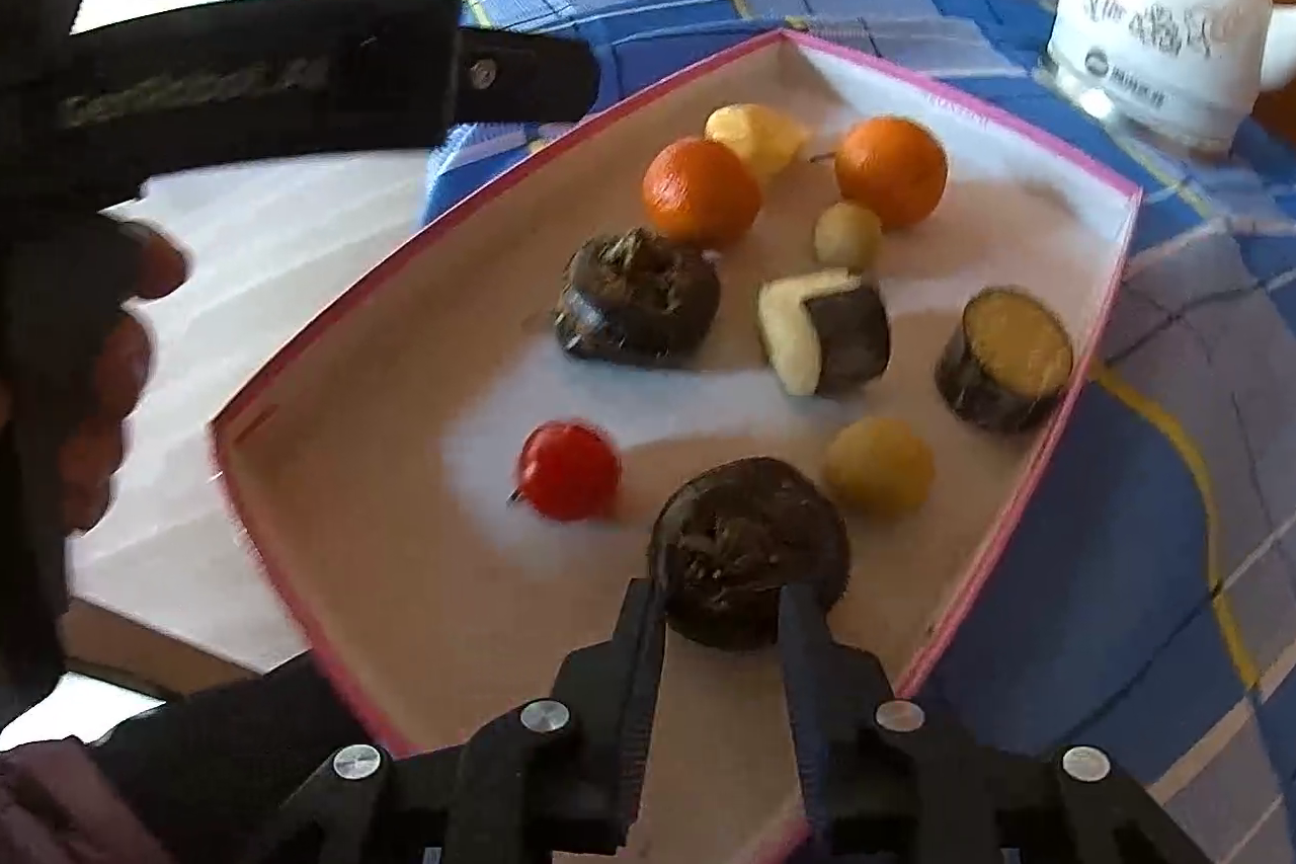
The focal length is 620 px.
### Going sideways from the left border of the picture to the small tan round fruit seen at (876, 461), would the path cross the white kettle's horizontal position?
No.

### If the two objects were actually the same size, which would look bigger in the image, the white kettle or the small tan round fruit seen at (876, 461)?
The small tan round fruit.

### Scanning this photo from bottom to top, which of the small tan round fruit seen at (876, 461) or the white kettle do you reach last?
The white kettle.

### For someone facing the camera, would it be right to tell them the white kettle is on their left compared to the small tan round fruit seen at (876, 461)?
Yes.

### Hit the blue plaid cloth seen at (1236, 489) from its left side, as seen in the image: would it move toward the picture's middle?
No.

### In top-left-origin pixel coordinates, would checking whether the y of the small tan round fruit seen at (876, 461) exceeds the y of the white kettle return true?
Yes.

